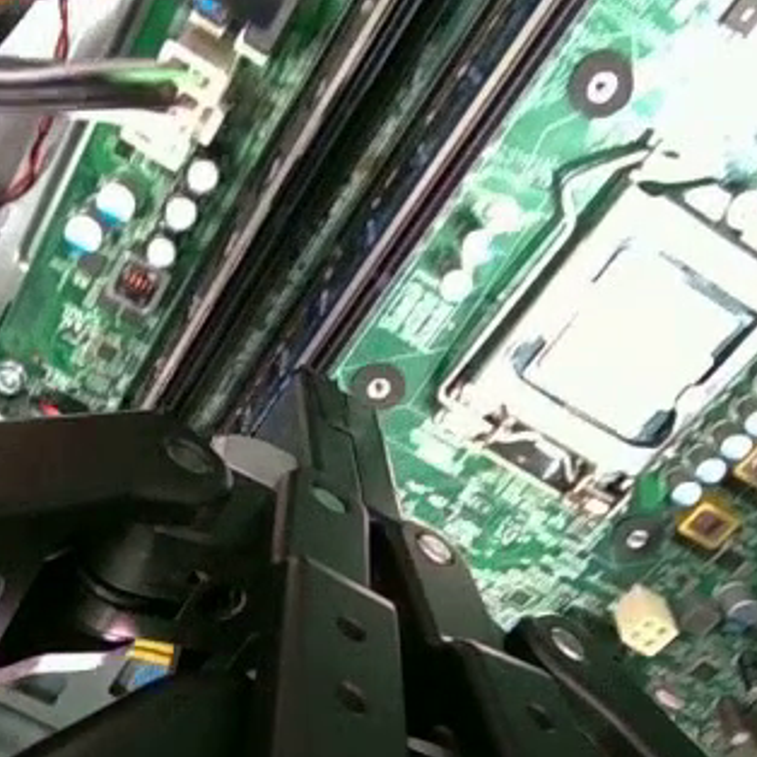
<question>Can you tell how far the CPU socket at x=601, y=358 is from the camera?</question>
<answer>20.3 cm.</answer>
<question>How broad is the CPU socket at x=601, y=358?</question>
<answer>5.5 cm.</answer>
